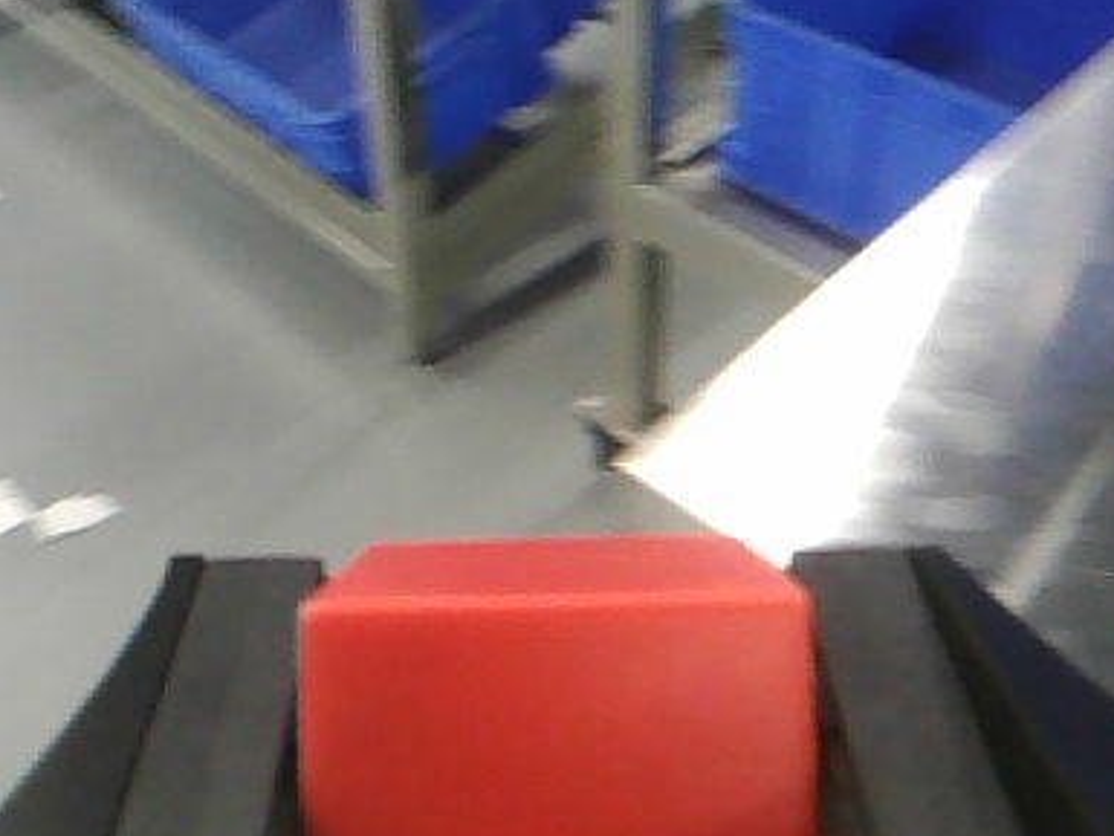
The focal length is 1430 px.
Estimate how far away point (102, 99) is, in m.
1.957
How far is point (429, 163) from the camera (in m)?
1.527
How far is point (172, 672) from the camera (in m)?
0.098
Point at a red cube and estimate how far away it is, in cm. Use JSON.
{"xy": [559, 739], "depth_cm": 9.5}
